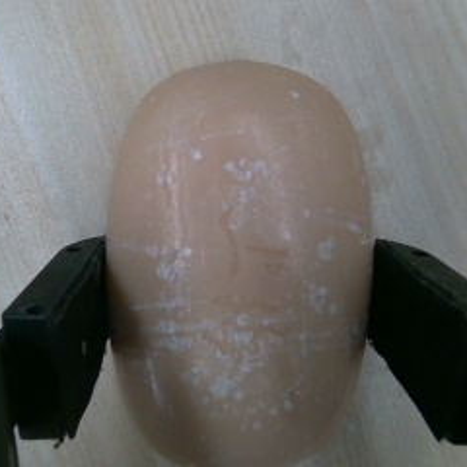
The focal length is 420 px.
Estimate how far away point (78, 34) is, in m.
0.103
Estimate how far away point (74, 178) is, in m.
0.106
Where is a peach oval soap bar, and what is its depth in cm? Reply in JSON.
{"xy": [240, 246], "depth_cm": 7.0}
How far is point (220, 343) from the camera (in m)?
0.071
